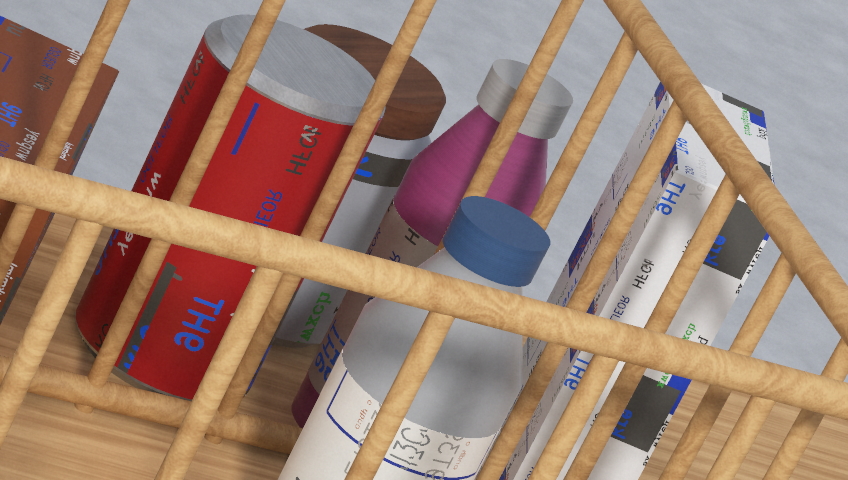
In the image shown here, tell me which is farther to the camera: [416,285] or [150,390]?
[150,390]

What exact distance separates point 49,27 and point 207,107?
266.9 cm

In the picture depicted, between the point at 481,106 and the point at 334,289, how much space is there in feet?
0.375

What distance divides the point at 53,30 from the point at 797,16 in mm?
1477

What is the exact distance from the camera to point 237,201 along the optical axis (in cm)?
124.5

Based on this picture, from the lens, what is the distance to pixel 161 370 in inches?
50.00

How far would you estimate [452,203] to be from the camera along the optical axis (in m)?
1.262

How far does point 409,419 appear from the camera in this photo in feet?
3.718

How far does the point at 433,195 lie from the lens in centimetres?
126.4

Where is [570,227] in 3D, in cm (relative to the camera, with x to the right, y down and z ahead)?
(15.7, -1.3, 403.4)

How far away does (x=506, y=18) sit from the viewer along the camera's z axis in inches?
178.68

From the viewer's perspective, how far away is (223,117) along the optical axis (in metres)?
1.203

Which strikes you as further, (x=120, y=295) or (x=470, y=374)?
(x=120, y=295)

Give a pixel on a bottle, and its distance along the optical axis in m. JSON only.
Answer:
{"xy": [456, 377], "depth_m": 1.129}

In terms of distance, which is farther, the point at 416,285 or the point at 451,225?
the point at 451,225

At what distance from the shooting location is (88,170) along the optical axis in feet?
11.868

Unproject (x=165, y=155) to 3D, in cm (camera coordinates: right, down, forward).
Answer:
(-8.6, -2.8, 125.7)

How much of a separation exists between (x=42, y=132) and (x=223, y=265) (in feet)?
0.249
